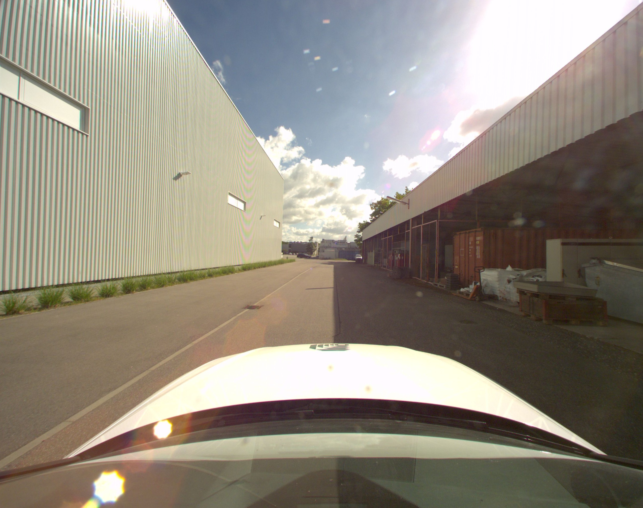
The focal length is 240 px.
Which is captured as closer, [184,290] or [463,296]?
[463,296]

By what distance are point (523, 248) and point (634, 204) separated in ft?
33.6

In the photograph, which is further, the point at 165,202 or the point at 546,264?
the point at 165,202

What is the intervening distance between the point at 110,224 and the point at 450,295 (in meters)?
13.8

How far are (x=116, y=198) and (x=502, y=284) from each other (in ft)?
50.5

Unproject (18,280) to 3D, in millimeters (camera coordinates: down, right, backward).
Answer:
(822, -9115, -7134)

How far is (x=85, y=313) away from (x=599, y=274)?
489 inches

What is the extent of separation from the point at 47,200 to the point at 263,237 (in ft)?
78.4

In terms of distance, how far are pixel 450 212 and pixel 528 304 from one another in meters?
15.2

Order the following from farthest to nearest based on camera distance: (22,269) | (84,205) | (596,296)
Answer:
(84,205), (22,269), (596,296)

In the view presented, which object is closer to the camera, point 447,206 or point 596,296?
point 596,296

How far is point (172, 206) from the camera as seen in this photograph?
13.8 meters

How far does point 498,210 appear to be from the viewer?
1814 cm

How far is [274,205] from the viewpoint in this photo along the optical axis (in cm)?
3700

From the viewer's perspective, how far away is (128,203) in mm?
10808

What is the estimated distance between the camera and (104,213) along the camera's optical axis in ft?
32.0

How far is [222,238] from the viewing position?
2009cm

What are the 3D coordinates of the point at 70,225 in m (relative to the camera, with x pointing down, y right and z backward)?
(-0.95, -9.05, -8.50)

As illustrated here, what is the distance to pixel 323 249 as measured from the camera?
252ft

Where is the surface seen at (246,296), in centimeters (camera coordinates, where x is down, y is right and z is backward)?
(160, -293, -888)

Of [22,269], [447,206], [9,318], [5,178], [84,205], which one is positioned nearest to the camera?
[9,318]

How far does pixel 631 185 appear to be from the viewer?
1100 centimetres

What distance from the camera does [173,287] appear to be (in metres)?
9.86
